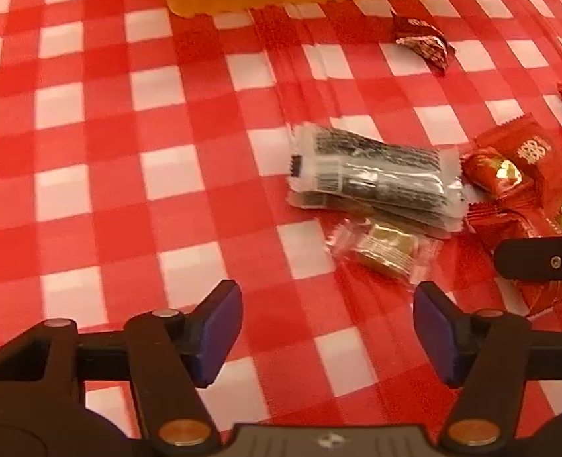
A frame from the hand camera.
- Need the closer of the point at (184,230) and the point at (369,4) to the camera.
- The point at (184,230)
- What distance is the point at (386,163) from the camera at (cm)?
- 23.3 centimeters
- Quick one: depth of the point at (468,190) (cm)?
- 24.6 centimeters
